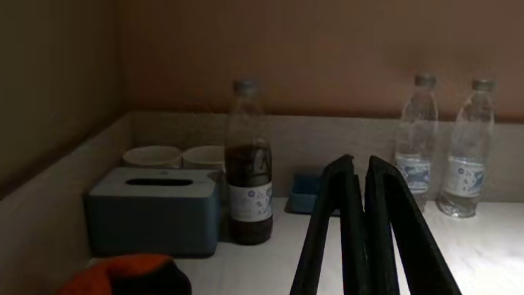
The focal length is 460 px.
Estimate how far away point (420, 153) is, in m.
0.740
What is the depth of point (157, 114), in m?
0.736
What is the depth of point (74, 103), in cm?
56.3
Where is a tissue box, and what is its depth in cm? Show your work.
Location: (153, 207)
Endpoints: (86, 212), (219, 212)
Size in the image = 219 - 86 = 133 px
Real size ≈ 16.5 cm
Distance from the camera = focal length · real size / size in the image = 460 · 16.5 / 133 = 57.1 cm
